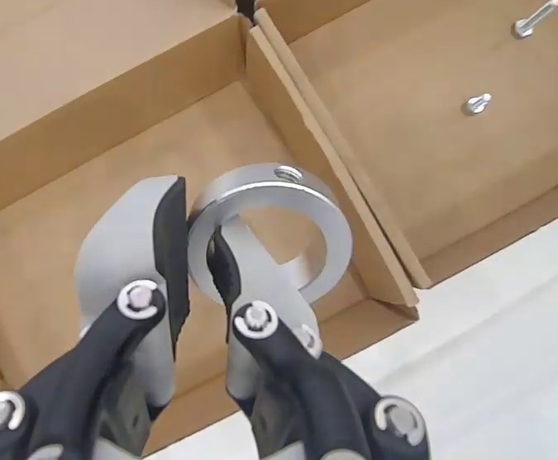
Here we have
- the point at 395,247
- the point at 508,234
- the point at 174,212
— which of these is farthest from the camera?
the point at 508,234

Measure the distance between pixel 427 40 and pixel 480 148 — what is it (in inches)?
3.80

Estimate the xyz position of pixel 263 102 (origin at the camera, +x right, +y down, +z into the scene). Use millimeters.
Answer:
(-12, -101, 315)

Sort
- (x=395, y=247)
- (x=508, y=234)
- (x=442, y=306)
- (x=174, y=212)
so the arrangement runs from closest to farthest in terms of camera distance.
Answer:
(x=174, y=212)
(x=395, y=247)
(x=508, y=234)
(x=442, y=306)

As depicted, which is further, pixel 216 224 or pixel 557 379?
pixel 557 379

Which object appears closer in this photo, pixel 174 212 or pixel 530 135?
pixel 174 212

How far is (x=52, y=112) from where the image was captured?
9.60 inches

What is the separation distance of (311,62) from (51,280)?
0.278 m

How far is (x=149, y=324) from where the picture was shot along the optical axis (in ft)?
0.250

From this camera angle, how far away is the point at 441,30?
339 mm

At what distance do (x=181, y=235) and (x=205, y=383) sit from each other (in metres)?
0.220

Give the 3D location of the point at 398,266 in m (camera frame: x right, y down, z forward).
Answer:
(0.070, 0.022, 0.254)

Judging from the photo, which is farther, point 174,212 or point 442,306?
point 442,306

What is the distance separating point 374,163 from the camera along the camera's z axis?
32.8 centimetres

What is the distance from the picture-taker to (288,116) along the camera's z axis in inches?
10.99

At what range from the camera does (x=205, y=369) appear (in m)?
0.302

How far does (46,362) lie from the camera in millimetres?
287

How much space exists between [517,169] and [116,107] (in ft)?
1.023

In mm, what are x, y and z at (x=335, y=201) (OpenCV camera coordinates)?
(17, -9, 128)

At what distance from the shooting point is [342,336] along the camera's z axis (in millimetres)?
278

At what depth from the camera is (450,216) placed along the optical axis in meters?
0.331

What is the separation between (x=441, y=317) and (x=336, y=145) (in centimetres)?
16.0

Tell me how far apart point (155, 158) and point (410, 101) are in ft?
0.685
